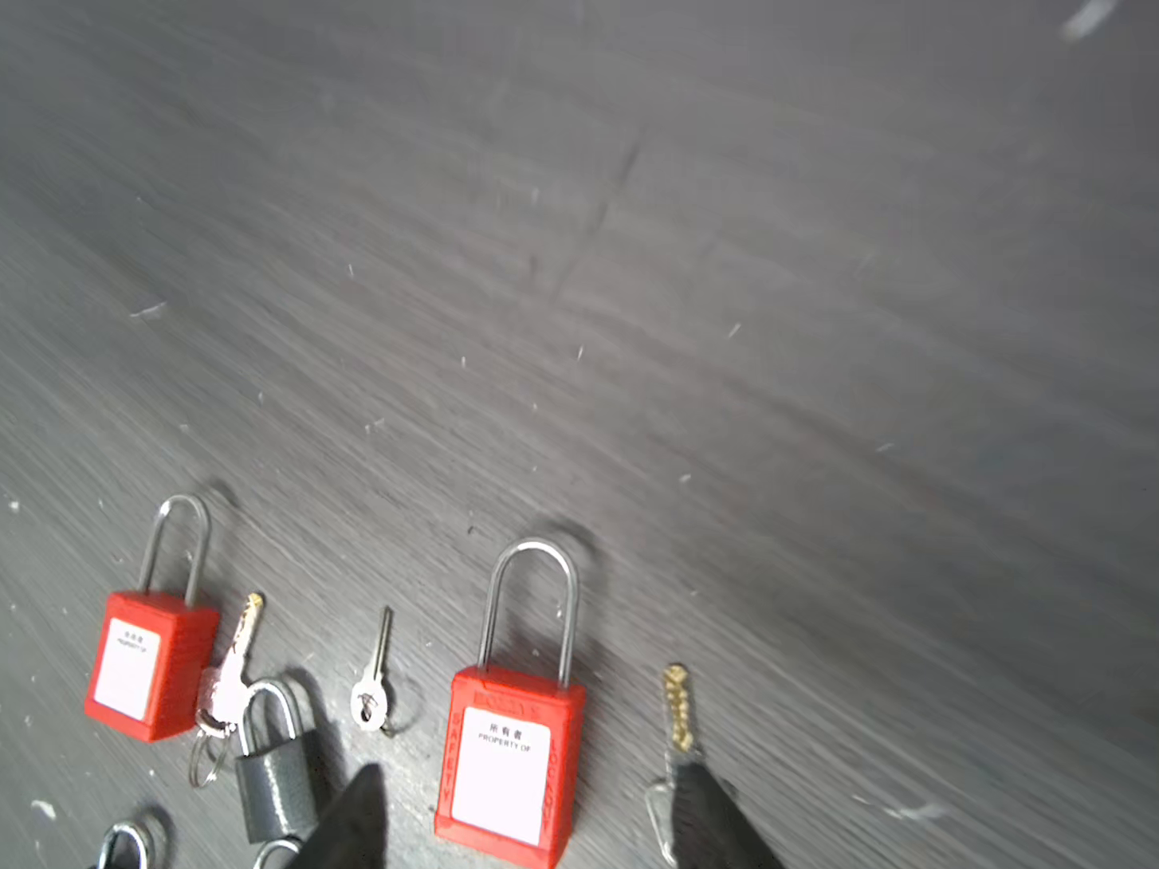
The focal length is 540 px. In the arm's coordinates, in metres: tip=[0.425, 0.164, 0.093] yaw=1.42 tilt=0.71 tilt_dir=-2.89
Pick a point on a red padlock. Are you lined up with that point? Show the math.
Red padlock: at (518, 715)
Spot straight below the gripper: (611, 696)
Error right in the picture ≈ -0.024 m
Error up in the picture ≈ -0.003 m
Picture right, in the arm's axes = (cos(yaw), sin(yaw)) = (cos(1.42), sin(1.42)) = (0.150, 0.989)
Picture up, in the arm's axes = (-sin(yaw), cos(yaw)) = (-0.989, 0.150)
Move = error right · picture right + error up · picture up = -0.024 · (0.150, 0.989) + (-0.003) · (-0.989, 0.150) = (-0.001, -0.024) m
New position = tip + move = (0.425, 0.164) + (-0.001, -0.024) = (0.424, 0.140) m
Length of the move = √((-0.001)² + (-0.024)²) = 0.024 m
Lined up (within 0.02 m)? 0.024 ≥ 0.02, so no
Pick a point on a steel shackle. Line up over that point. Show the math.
Steel shackle: at (529, 543)
Spot straight below the gripper: (611, 696)
Error right in the picture ≈ -0.022 m
Error up in the picture ≈ 0.045 m
Picture right, in the arm's axes = (cos(yaw), sin(yaw)) = (cos(1.42), sin(1.42)) = (0.150, 0.989)
Picture up, in the arm's axes = (-sin(yaw), cos(yaw)) = (-0.989, 0.150)
Move = error right · picture right + error up · picture up = -0.022 · (0.150, 0.989) + 0.045 · (-0.989, 0.150) = (-0.048, -0.015) m
New position = tip + move = (0.425, 0.164) + (-0.048, -0.015) = (0.377, 0.149) m
Length of the move = √((-0.048)² + (-0.015)²) = 0.050 m
Lined up already (within 0.02 m)? 0.050 ≥ 0.02, so no
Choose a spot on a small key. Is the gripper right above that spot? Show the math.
Small key: at (370, 699)
Spot straight below the gripper: (611, 696)
Error right in the picture ≈ -0.087 m
Error up in the picture ≈ -0.004 m
Picture right, in the arm's axes = (cos(yaw), sin(yaw)) = (cos(1.42), sin(1.42)) = (0.150, 0.989)
Picture up, in the arm's axes = (-sin(yaw), cos(yaw)) = (-0.989, 0.150)
Move = error right · picture right + error up · picture up = -0.087 · (0.150, 0.989) + (-0.004) · (-0.989, 0.150) = (-0.009, -0.087) m
New position = tip + move = (0.425, 0.164) + (-0.009, -0.087) = (0.416, 0.077) m
Length of the move = √((-0.009)² + (-0.087)²) = 0.087 m
Lined up (within 0.02 m)? 0.087 ≥ 0.02, so no
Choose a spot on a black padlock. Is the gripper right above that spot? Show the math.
Black padlock: at (274, 772)
Spot straight below the gripper: (611, 696)
Error right in the picture ≈ -0.118 m
Error up in the picture ≈ -0.027 m
Picture right, in the arm's axes = (cos(yaw), sin(yaw)) = (cos(1.42), sin(1.42)) = (0.150, 0.989)
Picture up, in the arm's axes = (-sin(yaw), cos(yaw)) = (-0.989, 0.150)
Move = error right · picture right + error up · picture up = -0.118 · (0.150, 0.989) + (-0.027) · (-0.989, 0.150) = (0.009, -0.121) m
New position = tip + move = (0.425, 0.164) + (0.009, -0.121) = (0.434, 0.043) m
Length of the move = √(0.009² + (-0.121)²) = 0.121 m
Lined up (within 0.02 m)? 0.121 ≥ 0.02, so no
